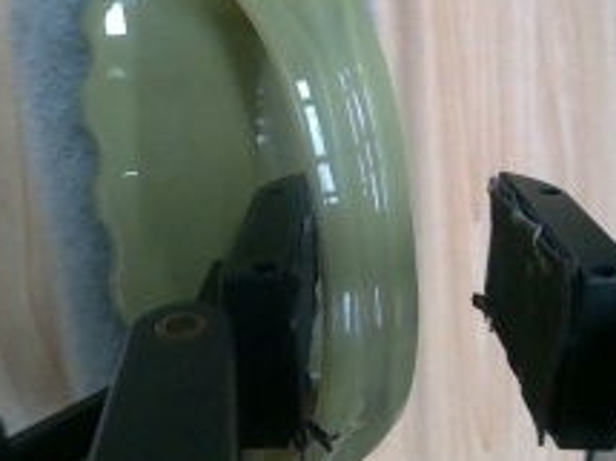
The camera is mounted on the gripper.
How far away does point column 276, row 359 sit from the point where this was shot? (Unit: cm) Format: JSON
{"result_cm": 7.4}
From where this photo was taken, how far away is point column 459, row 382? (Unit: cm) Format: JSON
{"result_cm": 25.2}
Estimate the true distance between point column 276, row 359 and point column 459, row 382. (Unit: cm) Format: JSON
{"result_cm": 19.4}
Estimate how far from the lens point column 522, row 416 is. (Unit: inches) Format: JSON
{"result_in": 11.1}
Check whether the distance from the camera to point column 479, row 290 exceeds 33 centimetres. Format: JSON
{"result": false}
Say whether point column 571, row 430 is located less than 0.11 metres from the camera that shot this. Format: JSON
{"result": true}
